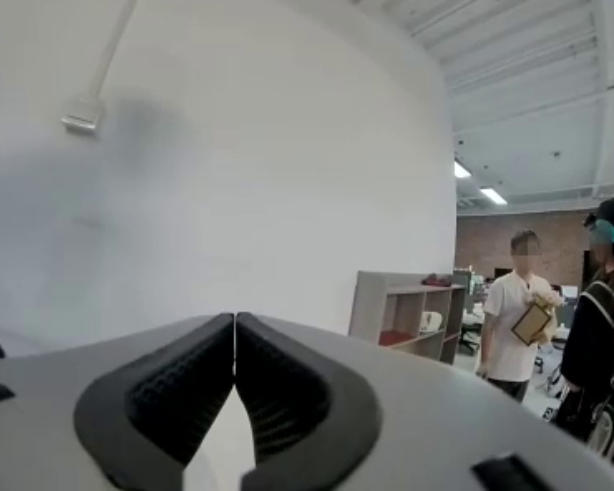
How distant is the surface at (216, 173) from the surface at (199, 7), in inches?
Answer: 21.7 inches.
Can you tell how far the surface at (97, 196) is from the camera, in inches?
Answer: 17.3 inches.
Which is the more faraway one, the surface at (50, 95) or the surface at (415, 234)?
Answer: The surface at (415, 234).
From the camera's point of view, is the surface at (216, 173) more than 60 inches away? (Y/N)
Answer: N.
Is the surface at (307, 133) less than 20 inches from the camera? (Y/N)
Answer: N.
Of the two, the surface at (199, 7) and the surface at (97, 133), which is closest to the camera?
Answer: The surface at (97, 133).
